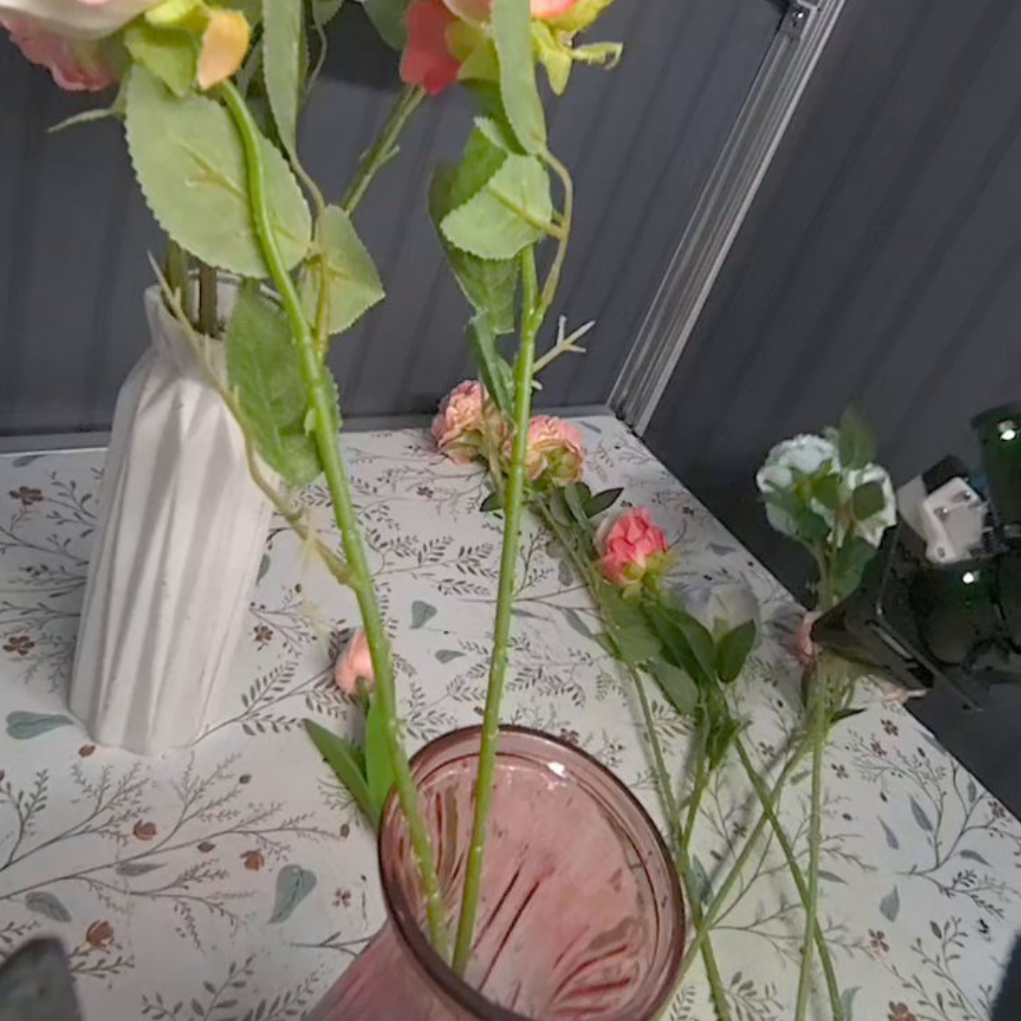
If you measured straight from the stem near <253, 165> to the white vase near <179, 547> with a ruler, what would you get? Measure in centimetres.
26.2 cm.
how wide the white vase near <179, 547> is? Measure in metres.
0.075 m.
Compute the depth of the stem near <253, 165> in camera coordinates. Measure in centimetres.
22.1 cm.
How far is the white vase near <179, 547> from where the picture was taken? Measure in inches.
17.3 in.
